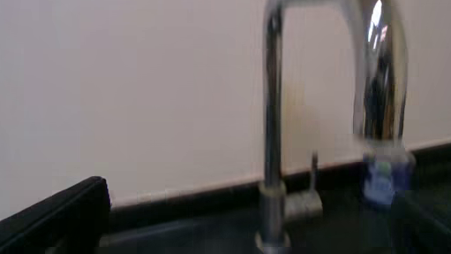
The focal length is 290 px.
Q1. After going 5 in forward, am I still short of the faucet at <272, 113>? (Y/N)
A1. Y

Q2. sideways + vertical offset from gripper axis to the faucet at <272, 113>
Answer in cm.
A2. It's 2.6 cm to the right and 12.2 cm down.

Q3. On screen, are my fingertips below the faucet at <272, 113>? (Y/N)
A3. Y.

